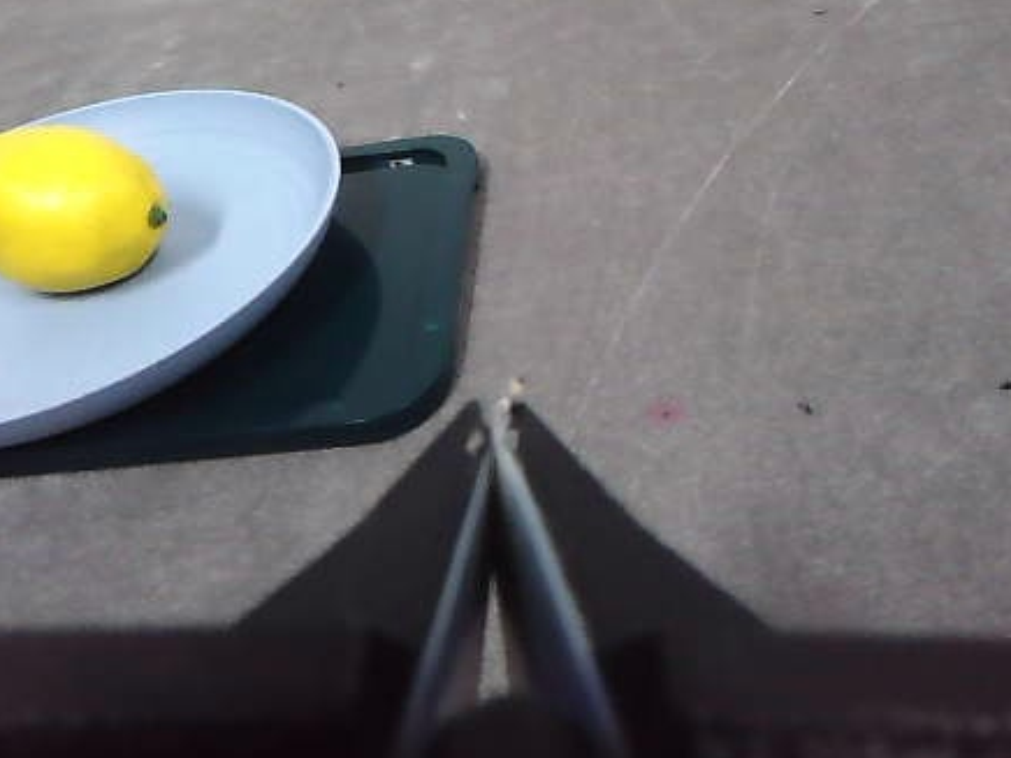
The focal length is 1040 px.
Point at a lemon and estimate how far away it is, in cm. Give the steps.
Location: (54, 205)
Edges: (57, 126), (57, 290)
Apparent span = 290 - 126 = 164 px
True span ≈ 5.6 cm
Distance = focal length · true span / apparent span = 1040 · 5.6 / 164 = 35.5 cm
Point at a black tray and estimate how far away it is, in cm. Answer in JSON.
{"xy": [348, 362], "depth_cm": 32.3}
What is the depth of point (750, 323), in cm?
31.3
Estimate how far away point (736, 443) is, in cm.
27.6
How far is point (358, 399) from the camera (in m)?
0.306
